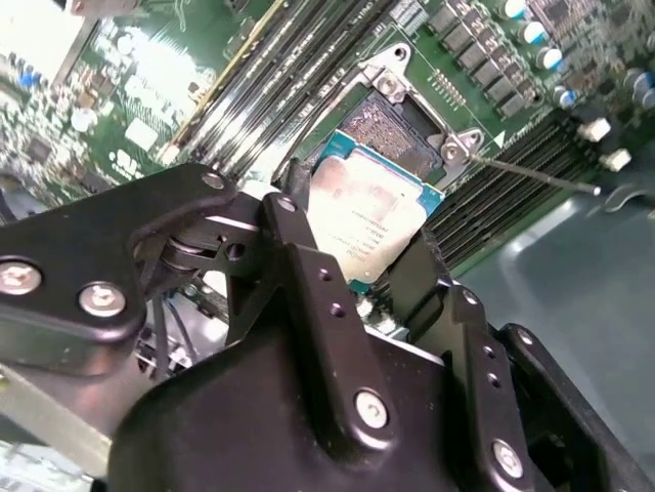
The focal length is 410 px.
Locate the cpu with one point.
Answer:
[360,217]

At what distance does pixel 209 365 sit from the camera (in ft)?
0.218

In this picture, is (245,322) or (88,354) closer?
(88,354)

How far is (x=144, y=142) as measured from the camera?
0.209 m

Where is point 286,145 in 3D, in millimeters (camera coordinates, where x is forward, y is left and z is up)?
(205, 20, 49)

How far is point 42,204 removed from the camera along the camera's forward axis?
23.3cm

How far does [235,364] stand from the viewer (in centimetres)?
6.7

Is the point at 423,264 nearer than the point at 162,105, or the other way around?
the point at 423,264

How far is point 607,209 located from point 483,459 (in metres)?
0.180

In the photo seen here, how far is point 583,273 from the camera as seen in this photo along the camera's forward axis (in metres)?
0.188

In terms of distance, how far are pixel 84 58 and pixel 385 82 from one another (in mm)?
141

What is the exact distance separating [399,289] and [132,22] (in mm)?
166

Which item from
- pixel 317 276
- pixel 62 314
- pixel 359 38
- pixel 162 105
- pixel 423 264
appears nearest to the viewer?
pixel 62 314

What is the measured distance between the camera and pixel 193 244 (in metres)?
0.103

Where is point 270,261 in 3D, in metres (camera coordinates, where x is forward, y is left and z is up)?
(0.100, 0.014, -0.005)

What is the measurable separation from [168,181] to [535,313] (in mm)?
175

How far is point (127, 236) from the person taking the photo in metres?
0.077

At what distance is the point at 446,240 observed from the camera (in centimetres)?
23.2

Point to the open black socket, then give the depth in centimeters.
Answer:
(394, 125), 19.8 centimeters
